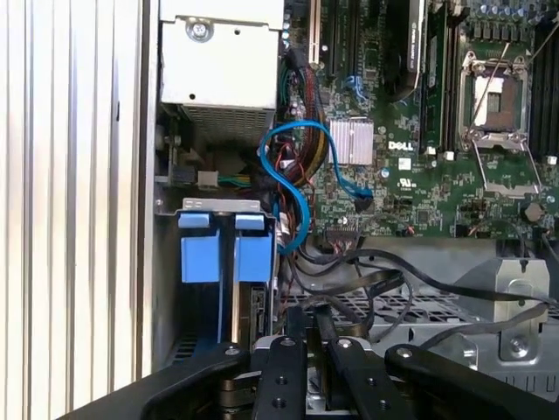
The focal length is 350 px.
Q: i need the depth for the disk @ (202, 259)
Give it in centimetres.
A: It's roughly 19.8 centimetres from the lens.
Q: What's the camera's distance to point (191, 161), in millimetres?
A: Roughly 248 millimetres.
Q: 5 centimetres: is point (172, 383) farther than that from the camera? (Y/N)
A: Y
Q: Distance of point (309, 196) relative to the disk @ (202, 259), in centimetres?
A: Looks like 16.6 centimetres.
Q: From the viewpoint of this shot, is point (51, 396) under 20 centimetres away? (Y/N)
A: N
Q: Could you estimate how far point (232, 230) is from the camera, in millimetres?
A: 213 millimetres or so.
